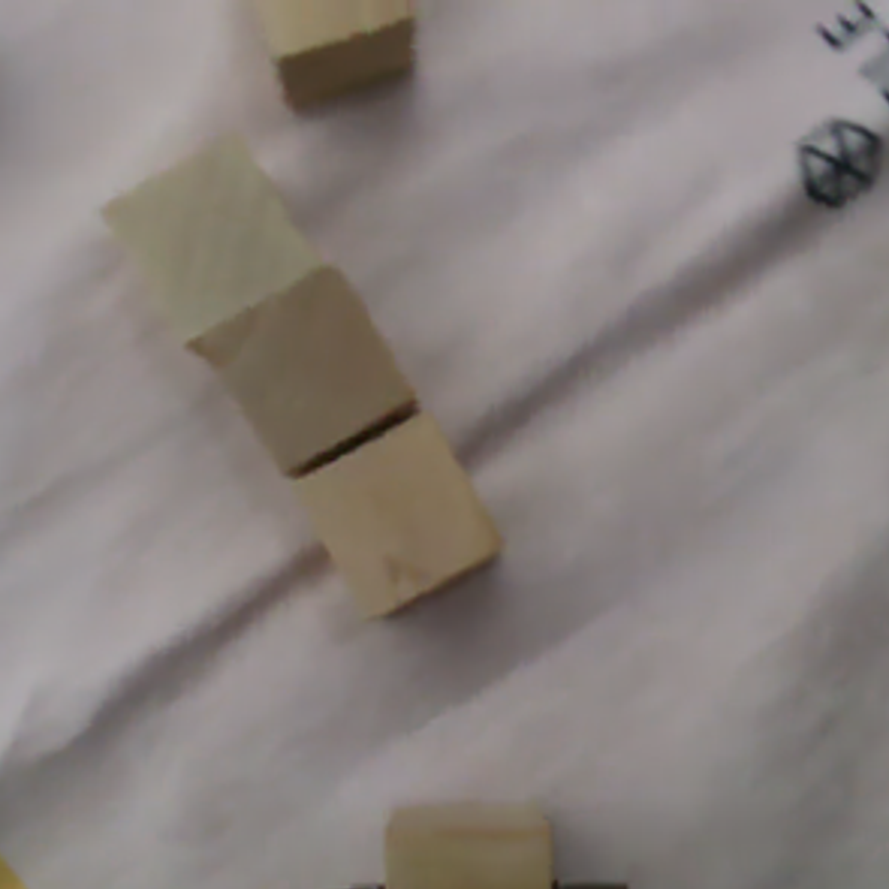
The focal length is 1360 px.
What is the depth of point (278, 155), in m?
0.284
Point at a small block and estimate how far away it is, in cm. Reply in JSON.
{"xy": [399, 513], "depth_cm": 25.5}
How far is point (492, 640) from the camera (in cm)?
28.3
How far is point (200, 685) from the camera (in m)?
0.280
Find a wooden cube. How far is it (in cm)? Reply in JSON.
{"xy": [332, 61], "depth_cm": 26.5}
